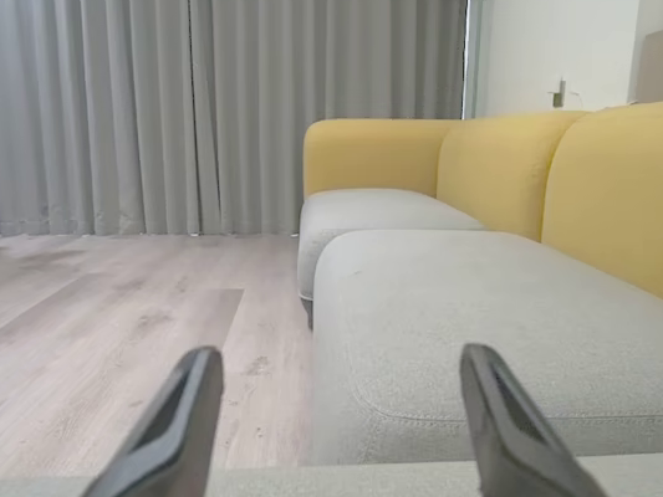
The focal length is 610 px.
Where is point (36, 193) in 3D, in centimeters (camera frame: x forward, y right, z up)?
(356.8, -170.7, 31.7)

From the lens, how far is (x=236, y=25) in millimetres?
3504

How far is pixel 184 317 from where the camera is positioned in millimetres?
2005

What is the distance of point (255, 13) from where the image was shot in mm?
3499

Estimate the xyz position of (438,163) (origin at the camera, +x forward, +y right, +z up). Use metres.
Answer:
(2.755, 0.475, 0.375)

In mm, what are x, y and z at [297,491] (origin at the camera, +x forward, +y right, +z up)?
(375, -22, -156)

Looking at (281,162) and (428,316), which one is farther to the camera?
(281,162)

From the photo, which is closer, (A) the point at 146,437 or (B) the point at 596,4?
(A) the point at 146,437

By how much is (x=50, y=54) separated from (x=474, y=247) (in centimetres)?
307.3

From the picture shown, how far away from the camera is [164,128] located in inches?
140.31

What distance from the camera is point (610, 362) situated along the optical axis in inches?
25.38

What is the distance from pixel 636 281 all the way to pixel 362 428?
0.774 m

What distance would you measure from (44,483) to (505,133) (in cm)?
178.7

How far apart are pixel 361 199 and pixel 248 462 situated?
1.341 metres

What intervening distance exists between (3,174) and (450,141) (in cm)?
256.7

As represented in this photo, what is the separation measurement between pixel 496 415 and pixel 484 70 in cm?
336.2

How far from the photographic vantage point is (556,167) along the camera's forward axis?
1558 mm

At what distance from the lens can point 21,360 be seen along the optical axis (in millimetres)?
1606

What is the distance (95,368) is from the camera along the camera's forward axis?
155.5 cm

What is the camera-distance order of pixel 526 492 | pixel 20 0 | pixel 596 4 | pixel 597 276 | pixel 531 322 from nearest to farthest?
1. pixel 526 492
2. pixel 531 322
3. pixel 597 276
4. pixel 596 4
5. pixel 20 0

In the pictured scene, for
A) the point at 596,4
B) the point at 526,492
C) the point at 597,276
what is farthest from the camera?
the point at 596,4

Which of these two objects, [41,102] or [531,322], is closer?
[531,322]

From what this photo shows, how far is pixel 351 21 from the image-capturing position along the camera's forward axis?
3.531 meters
